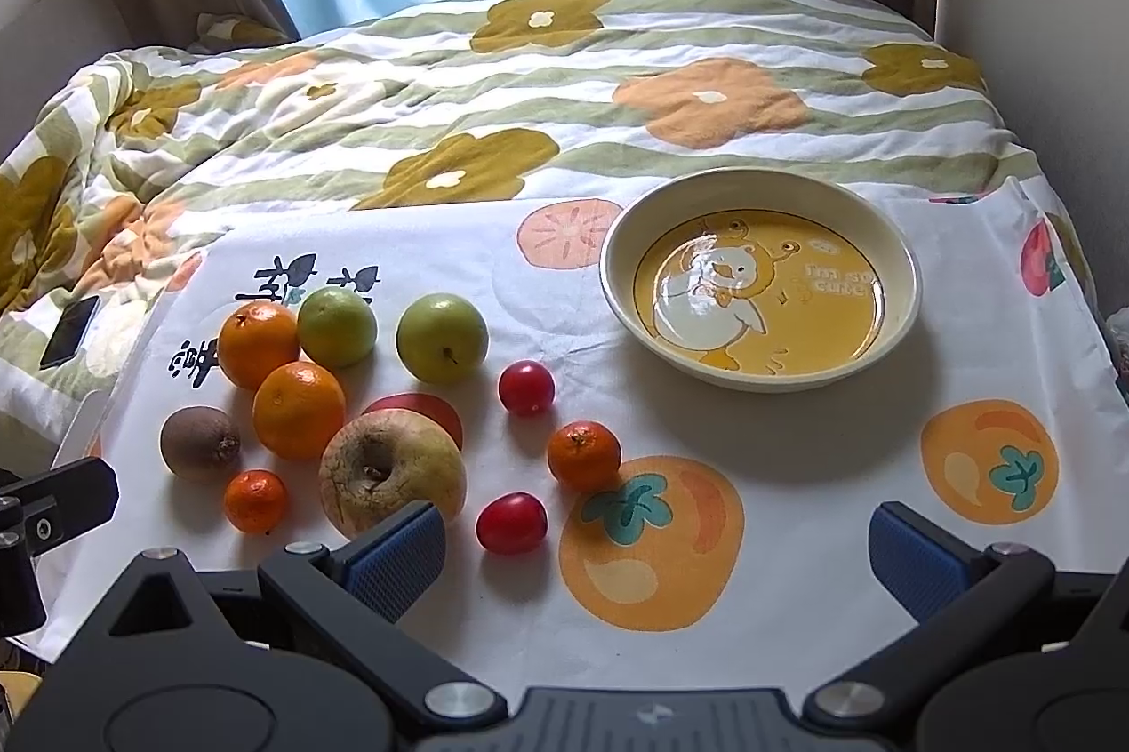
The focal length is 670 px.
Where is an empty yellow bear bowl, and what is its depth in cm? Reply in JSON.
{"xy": [764, 201], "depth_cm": 46.3}
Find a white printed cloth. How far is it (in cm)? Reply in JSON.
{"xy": [821, 516], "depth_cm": 31.9}
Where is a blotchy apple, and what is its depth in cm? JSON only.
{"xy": [390, 469], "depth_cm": 28.3}
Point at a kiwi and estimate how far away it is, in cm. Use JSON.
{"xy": [199, 441], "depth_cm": 31.9}
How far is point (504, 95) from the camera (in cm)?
97.9
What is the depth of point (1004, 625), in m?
0.069
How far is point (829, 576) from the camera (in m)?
0.297
